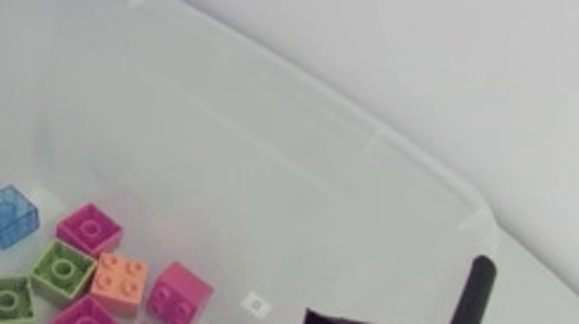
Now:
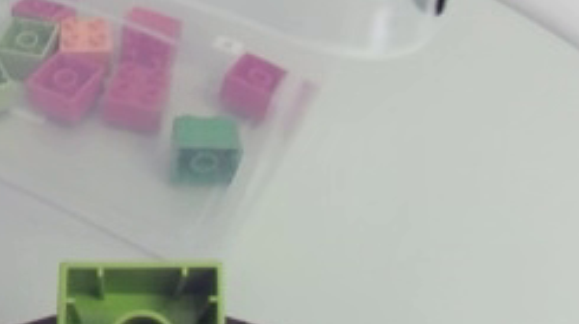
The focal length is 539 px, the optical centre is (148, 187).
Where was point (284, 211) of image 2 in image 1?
out of view
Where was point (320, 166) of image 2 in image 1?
out of view
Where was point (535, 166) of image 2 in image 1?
out of view
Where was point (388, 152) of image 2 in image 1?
out of view
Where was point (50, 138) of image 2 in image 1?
out of view
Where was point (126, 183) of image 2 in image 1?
out of view
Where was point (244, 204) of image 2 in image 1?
out of view
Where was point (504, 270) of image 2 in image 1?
out of view
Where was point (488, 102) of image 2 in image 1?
out of view
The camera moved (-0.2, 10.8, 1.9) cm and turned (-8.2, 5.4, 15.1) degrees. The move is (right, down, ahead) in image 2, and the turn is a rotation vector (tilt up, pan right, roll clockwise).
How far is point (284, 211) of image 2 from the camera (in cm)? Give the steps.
Match in image 1: out of view, so can't triangulate
Depth by eye ≈ 27.7 cm
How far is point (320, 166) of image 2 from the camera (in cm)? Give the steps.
Match in image 1: out of view, so can't triangulate
Depth by eye ≈ 29.6 cm
